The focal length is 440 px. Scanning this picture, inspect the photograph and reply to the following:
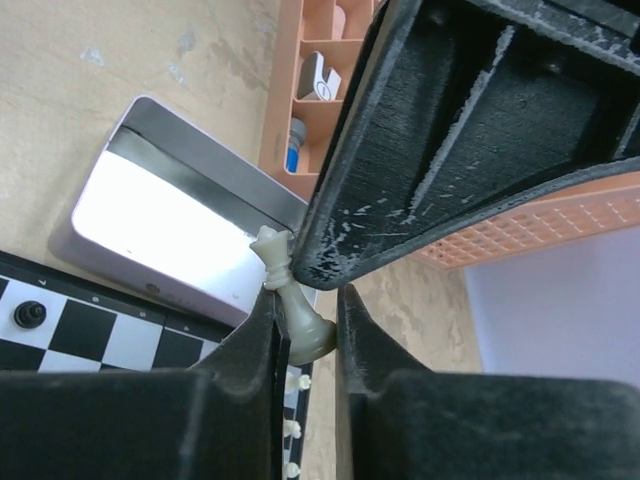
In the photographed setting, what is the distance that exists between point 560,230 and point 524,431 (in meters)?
0.509

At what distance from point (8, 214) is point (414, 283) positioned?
430mm

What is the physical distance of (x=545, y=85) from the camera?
0.103 m

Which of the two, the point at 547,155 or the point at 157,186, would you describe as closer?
the point at 547,155

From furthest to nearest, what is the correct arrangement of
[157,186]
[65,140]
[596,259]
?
[596,259] > [157,186] > [65,140]

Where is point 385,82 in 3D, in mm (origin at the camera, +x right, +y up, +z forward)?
(15, 36, 99)

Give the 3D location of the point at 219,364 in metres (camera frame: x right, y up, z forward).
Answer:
(-0.018, -0.023, 0.078)

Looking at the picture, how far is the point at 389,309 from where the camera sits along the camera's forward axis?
19.80 inches

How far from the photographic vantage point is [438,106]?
10.4 cm

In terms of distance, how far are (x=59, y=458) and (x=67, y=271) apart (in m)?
0.286

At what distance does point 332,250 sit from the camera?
0.115 metres

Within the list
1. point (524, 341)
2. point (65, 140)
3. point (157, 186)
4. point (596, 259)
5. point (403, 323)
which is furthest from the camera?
point (524, 341)

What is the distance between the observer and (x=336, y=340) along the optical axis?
0.305 ft

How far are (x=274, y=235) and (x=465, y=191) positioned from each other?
5.5cm

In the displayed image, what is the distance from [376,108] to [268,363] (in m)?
0.062

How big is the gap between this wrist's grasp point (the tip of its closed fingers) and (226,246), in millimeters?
230

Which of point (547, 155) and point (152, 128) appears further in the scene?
point (152, 128)

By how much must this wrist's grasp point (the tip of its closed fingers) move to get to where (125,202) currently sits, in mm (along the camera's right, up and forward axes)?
(-139, 45, 166)

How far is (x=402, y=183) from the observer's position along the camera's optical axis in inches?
4.32

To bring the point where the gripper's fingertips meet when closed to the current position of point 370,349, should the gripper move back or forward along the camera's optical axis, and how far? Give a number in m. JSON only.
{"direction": "back", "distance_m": 0.062}

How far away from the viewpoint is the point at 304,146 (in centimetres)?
46.6

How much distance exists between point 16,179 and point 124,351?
129mm

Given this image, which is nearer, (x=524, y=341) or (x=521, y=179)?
(x=521, y=179)

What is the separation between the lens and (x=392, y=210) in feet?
0.368

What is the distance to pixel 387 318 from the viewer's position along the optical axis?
1.628 ft

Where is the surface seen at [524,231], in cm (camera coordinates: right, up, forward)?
(22.4, 0.9, 47.6)

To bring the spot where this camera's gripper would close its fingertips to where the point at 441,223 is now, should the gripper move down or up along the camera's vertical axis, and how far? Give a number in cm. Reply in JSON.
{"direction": "up", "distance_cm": 2.2}
